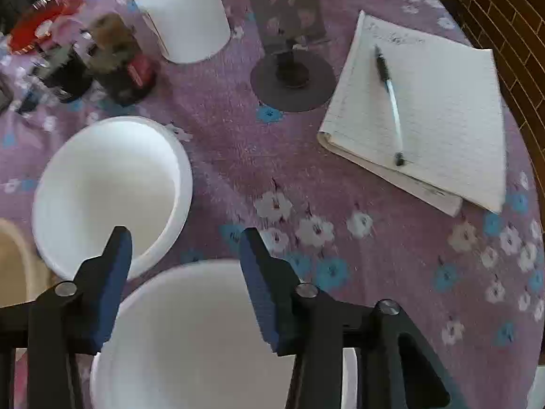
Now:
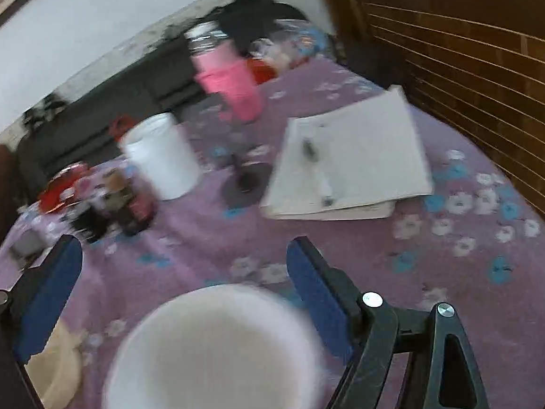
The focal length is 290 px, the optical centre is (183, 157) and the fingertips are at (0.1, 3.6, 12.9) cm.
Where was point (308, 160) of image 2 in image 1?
[379, 84]
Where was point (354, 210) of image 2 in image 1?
[421, 186]
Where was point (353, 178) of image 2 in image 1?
[428, 141]
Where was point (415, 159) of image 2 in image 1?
[499, 160]
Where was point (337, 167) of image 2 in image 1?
[414, 115]
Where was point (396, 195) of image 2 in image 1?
[466, 193]
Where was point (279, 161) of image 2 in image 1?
[344, 68]
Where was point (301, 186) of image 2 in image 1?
[367, 118]
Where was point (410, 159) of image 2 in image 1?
[493, 155]
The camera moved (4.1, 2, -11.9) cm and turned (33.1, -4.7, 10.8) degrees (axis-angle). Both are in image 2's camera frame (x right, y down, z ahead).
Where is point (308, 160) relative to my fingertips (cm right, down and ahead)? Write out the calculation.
In image 1: (379, 84)
Lens distortion: too large to triangulate
Depth ≈ 33.6 cm
Right of the camera ≈ 15.5 cm
Down from the camera ≈ 0.4 cm
From the fingertips = (right, down, depth) − fingertips = (15.5, 0.4, 33.6) − (0.1, 3.6, 12.9) = (15.4, -3.2, 20.7) cm
Is that point where the fingertips would close? no
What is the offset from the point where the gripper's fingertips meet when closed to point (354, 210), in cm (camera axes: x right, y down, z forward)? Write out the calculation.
In image 1: (421, 186)
Lens distortion: too large to triangulate
Depth ≈ 24.1 cm
Right of the camera ≈ 16.6 cm
Down from the camera ≈ 5.1 cm
From the fingertips = (right, down, depth) − fingertips = (16.6, 5.1, 24.1) − (0.1, 3.6, 12.9) = (16.5, 1.5, 11.2) cm
Is that point where the fingertips would close? no
